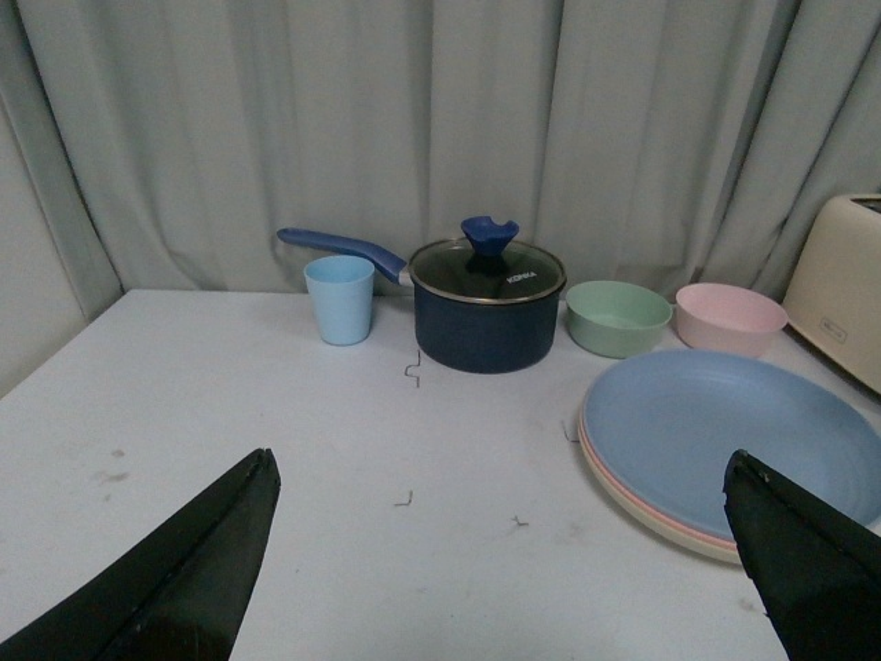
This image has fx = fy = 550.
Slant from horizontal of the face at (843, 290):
88°
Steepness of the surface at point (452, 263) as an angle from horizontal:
5°
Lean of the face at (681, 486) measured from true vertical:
89°
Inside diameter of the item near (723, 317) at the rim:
113 mm
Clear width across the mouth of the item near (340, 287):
69 mm
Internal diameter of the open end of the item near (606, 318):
110 mm
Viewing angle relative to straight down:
59°
